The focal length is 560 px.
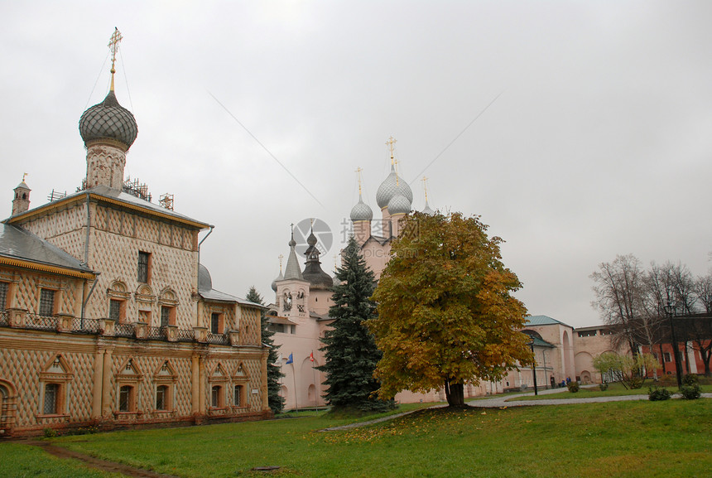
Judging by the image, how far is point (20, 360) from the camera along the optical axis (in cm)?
2097

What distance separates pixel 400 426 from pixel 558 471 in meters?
9.21

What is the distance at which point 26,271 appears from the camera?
862 inches

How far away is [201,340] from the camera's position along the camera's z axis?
2802 centimetres

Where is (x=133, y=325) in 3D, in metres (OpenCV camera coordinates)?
(-9.94, 3.89, 25.27)

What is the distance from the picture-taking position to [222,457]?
13711 millimetres

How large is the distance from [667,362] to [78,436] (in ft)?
176

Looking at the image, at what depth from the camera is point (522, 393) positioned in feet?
129

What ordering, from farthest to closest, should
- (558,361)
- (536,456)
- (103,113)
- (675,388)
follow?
(558,361) → (103,113) → (675,388) → (536,456)

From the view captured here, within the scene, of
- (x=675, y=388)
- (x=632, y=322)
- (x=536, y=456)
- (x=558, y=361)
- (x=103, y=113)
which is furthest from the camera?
(x=558, y=361)

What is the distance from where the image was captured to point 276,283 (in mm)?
54000

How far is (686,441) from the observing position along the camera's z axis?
11.2 meters

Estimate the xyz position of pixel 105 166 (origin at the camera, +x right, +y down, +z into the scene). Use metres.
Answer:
(-12.57, -3.66, 28.34)

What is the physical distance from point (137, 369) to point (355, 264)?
1257 centimetres

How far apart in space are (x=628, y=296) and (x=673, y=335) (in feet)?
73.5

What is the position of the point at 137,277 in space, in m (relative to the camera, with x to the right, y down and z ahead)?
(-10.15, 1.77, 26.19)

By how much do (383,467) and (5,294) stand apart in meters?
17.2

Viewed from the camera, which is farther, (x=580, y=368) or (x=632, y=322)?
(x=580, y=368)

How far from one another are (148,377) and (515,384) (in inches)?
1417

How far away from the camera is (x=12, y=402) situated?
802 inches

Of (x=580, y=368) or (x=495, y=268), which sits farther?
(x=580, y=368)

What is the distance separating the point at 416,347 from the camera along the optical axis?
19.0 m

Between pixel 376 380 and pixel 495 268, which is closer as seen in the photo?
pixel 495 268
